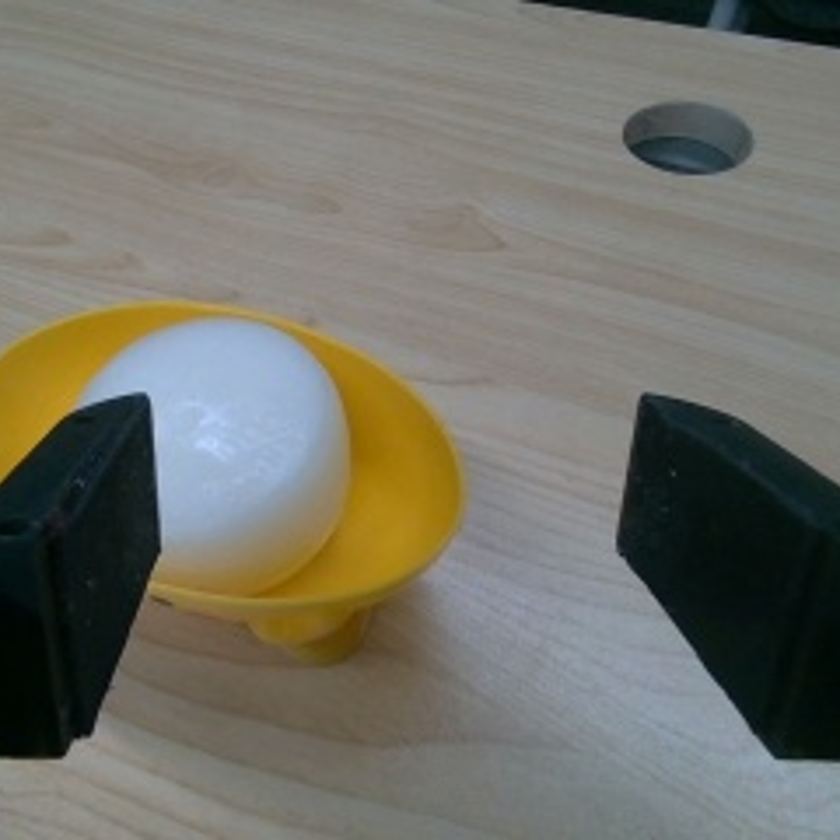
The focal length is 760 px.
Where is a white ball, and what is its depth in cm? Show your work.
Position in the image: (239, 386)
Opposite edges: (178, 326), (285, 574)
Span in pixels = sqrt((285 - 178)^2 + (574 - 326)^2) = 270 px
Actual span ≈ 6.5 cm
Distance from the camera = focal length * actual span / span in pixels = 760 * 6.5 / 270 = 18.3 cm
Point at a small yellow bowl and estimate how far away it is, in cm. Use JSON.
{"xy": [306, 617], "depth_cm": 16.4}
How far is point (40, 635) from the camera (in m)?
0.071
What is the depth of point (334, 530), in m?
0.177
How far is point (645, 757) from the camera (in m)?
0.178
